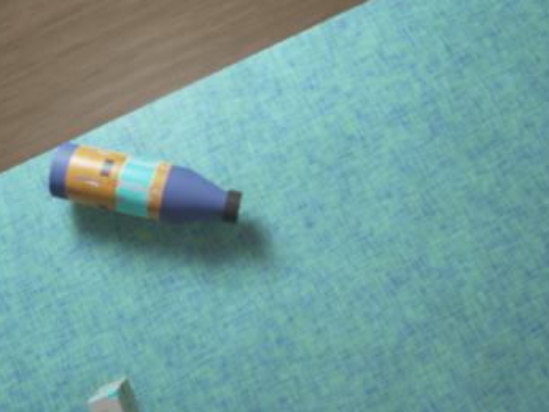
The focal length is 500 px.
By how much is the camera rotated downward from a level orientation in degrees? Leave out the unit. 84
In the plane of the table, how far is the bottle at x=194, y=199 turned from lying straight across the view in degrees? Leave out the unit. 12
